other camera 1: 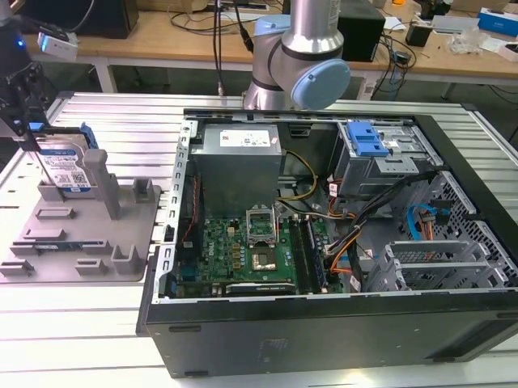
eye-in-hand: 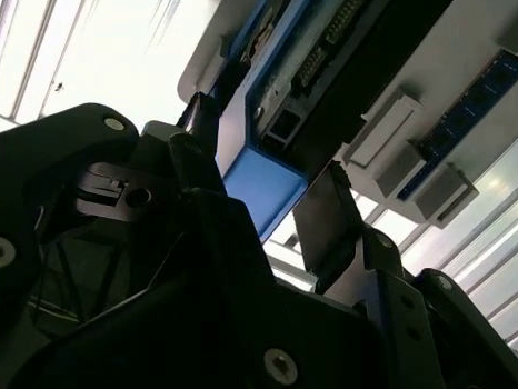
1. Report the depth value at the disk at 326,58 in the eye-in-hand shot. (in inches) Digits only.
4.5
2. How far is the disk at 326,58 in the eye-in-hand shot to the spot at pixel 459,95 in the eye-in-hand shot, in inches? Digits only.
7.7
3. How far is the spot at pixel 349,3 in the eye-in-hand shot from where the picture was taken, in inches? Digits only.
4.3
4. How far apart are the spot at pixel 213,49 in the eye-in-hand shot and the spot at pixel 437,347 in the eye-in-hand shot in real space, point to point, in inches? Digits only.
8.0
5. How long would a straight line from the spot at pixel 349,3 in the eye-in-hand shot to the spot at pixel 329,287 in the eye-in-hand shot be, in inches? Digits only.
2.9
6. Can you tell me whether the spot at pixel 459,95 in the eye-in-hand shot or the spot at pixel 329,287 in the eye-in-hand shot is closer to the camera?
spot at pixel 329,287 in the eye-in-hand shot
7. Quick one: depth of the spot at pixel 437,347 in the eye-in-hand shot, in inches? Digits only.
4.2
